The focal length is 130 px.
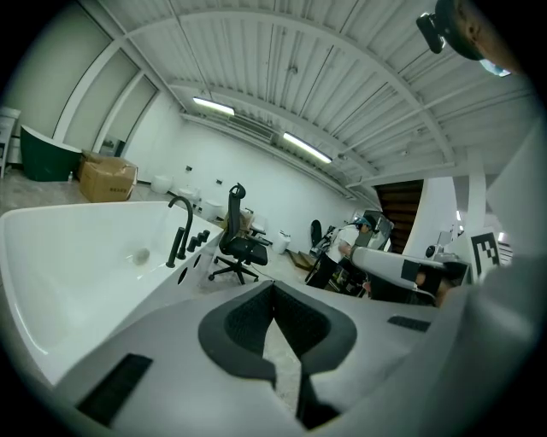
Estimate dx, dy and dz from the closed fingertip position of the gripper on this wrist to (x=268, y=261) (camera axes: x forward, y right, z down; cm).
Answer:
(256.8, -8.8, 86.4)

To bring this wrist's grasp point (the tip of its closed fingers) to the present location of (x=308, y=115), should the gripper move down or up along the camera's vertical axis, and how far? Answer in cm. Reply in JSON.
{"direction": "up", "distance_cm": 205.6}

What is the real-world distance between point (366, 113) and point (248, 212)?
329.8cm

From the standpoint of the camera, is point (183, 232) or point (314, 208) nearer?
point (183, 232)

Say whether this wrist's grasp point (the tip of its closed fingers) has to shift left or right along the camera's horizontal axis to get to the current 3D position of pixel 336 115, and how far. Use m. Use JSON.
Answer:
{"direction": "right", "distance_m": 1.088}

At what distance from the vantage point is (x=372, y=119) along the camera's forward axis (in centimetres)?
140.6

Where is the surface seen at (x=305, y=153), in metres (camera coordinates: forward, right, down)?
(3.480, 0.965, -1.927)

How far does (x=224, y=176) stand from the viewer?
12.098 ft

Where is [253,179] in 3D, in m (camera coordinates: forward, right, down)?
(3.792, -0.579, -1.190)

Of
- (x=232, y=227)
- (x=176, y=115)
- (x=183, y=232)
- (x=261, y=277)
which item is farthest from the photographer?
(x=176, y=115)

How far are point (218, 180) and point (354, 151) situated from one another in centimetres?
368.4

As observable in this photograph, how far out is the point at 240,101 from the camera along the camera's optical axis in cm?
206.1

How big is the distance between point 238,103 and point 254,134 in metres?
0.892

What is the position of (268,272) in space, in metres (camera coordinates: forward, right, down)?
(2.216, -0.067, 0.971)

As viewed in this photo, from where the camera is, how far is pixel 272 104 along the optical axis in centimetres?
210.1

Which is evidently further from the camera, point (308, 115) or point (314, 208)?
point (314, 208)

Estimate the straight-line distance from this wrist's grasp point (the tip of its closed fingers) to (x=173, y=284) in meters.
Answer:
0.702

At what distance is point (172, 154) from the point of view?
3386 mm

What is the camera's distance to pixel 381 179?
2275 millimetres

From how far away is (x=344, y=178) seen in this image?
12.037 ft

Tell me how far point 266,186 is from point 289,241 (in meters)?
1.767

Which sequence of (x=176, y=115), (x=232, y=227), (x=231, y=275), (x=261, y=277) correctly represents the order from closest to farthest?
(x=232, y=227)
(x=231, y=275)
(x=261, y=277)
(x=176, y=115)

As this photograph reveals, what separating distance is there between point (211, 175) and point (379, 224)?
15.021 ft

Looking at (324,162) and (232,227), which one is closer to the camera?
(232,227)

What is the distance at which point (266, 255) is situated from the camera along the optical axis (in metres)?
1.546

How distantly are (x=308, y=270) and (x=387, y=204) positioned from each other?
2.762 meters

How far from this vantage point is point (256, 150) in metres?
3.704
